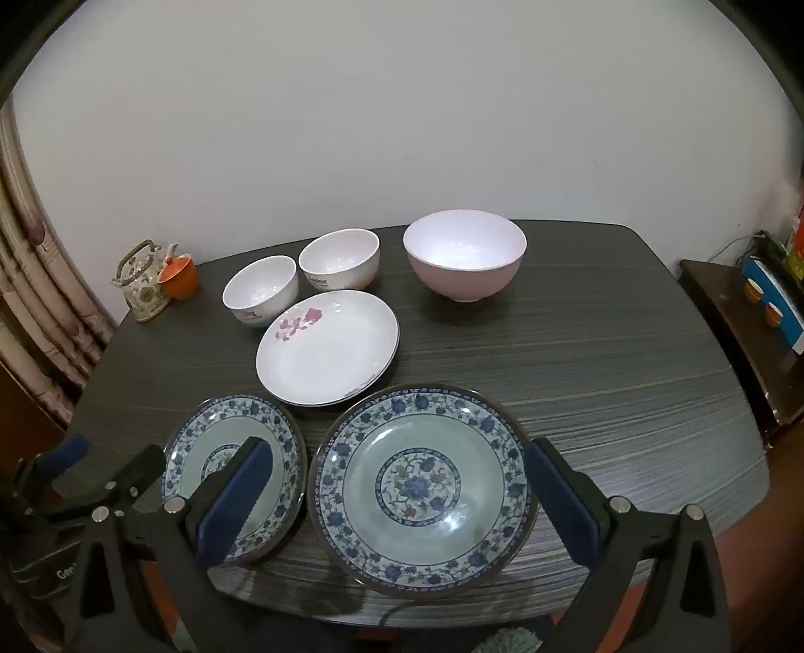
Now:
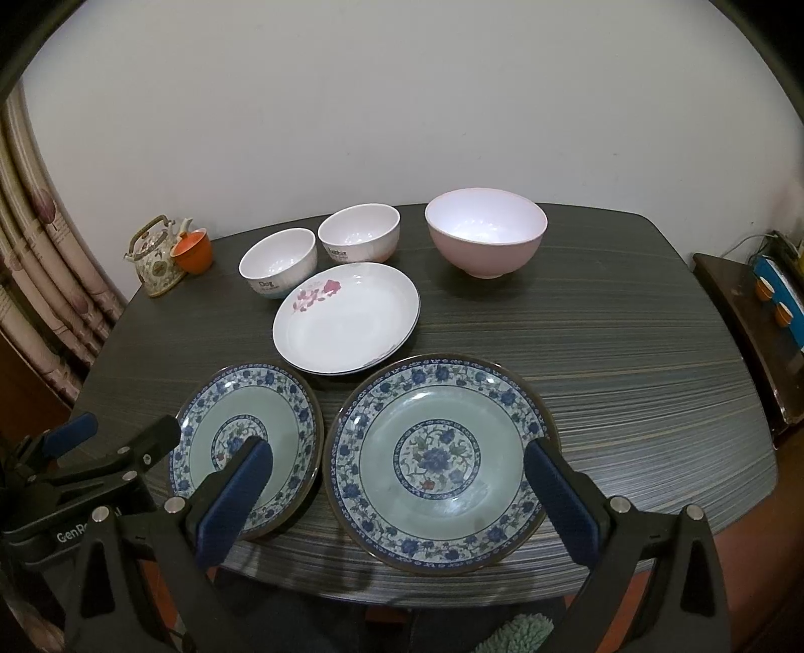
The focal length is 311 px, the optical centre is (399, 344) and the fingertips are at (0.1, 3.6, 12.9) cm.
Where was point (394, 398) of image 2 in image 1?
[374, 428]
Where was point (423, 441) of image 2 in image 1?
[404, 470]
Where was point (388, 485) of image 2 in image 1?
[371, 513]
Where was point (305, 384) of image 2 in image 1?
[288, 415]
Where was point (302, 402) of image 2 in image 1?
[286, 432]
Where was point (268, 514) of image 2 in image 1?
[257, 541]
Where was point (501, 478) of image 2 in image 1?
[481, 504]
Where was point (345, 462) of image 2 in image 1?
[329, 492]
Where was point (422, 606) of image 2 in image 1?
[408, 626]
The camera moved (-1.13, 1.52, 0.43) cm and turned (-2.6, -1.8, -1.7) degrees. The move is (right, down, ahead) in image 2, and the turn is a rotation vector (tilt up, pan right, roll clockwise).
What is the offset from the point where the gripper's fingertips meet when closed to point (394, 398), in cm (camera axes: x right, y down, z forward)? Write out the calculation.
In image 1: (374, 428)
Lens distortion: too large to triangulate
Estimated depth ≈ 27.9 cm
Right of the camera = (x - centre x) · depth / focal length = (394 - 399) · 27.9 / 311 = -0.4 cm
Down from the camera = (y - centre y) · depth / focal length = (398 - 344) · 27.9 / 311 = 4.8 cm
Offset = (right, down, depth) - fingertips = (-0.4, 4.8, 27.9) - (0.1, 3.6, 12.9) = (-0.5, 1.2, 15.0) cm
Between the fingers? no
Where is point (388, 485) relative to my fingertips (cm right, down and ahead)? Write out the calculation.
In image 1: (371, 513)
Lens distortion: too large to triangulate
Estimated depth ≈ 23.3 cm
Right of the camera ≈ -0.8 cm
Down from the camera ≈ 11.4 cm
Offset = (right, down, depth) - fingertips = (-0.8, 11.4, 23.3) - (0.1, 3.6, 12.9) = (-0.9, 7.8, 10.4) cm
Between the fingers? no
